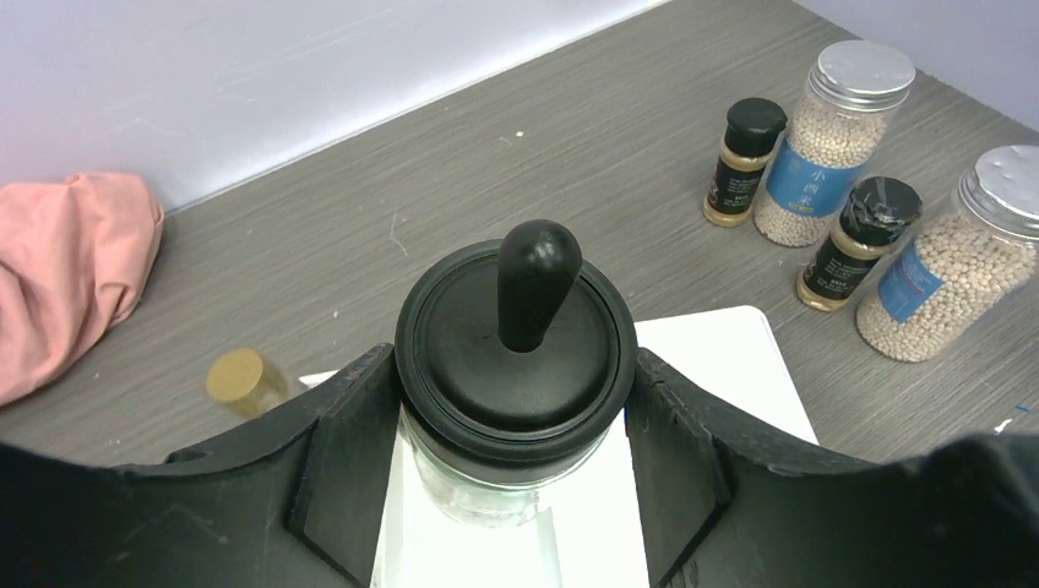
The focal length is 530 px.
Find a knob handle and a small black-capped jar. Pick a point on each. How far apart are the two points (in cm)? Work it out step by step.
Knob handle: pixel (539, 256), depth ≈ 9.9 cm
Small black-capped jar: pixel (755, 116), depth ≈ 38.0 cm
Gap across the image ≈ 20.7 cm
Depth gap = 38.0 − 9.9 = 28.1 cm
Straight-line distance = √(gap across the image² + depth gap²) = √(20.7² + 28.1²) = 34.9 cm
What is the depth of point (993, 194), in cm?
26.8
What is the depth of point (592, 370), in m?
0.129
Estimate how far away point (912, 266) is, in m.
0.327
